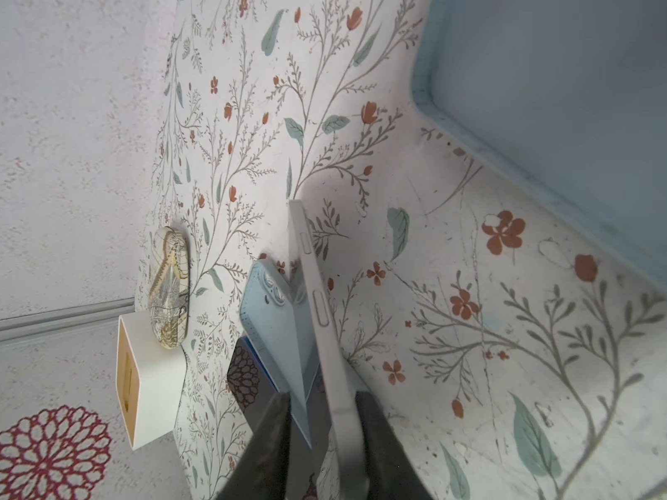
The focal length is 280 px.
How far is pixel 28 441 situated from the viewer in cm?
43.0

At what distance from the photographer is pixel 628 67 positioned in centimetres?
9.6

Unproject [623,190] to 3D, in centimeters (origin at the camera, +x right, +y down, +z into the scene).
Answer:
(9.8, -1.9, 10.0)

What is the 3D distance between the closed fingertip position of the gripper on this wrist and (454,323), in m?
0.08

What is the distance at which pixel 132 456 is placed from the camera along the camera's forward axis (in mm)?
481

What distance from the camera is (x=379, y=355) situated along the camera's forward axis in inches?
6.72

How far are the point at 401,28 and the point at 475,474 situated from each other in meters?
0.21

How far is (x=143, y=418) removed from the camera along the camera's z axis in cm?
39.6

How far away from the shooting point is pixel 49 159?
38.7 cm

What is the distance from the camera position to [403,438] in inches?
6.52

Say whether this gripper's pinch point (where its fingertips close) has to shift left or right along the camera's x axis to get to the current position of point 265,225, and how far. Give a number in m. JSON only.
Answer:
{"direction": "left", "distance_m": 0.055}

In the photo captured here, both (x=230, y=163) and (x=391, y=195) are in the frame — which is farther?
(x=230, y=163)

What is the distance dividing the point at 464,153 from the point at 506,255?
46mm

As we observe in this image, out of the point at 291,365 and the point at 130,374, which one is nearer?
the point at 291,365

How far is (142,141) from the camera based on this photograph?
1.459 ft

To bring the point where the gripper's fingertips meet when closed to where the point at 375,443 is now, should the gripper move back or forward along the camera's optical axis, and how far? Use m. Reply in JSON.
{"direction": "back", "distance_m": 0.022}

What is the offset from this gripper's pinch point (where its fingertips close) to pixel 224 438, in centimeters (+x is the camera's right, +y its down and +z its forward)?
(-12.6, 15.9, 23.6)

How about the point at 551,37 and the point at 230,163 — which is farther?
the point at 230,163

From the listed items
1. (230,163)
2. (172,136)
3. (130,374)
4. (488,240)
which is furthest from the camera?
(130,374)

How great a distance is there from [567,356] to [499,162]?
76 mm

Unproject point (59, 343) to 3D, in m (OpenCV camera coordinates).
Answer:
(-0.549, 0.176, 0.538)

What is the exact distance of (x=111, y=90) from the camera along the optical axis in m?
0.38

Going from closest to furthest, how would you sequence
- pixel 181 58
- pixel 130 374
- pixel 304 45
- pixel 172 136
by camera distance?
1. pixel 304 45
2. pixel 181 58
3. pixel 172 136
4. pixel 130 374

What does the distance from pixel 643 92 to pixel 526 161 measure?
0.03 metres

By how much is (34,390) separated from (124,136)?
17.74 inches

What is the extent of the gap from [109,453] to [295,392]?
0.48m

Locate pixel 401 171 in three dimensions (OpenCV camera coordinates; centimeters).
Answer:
(3.6, -4.0, 15.2)
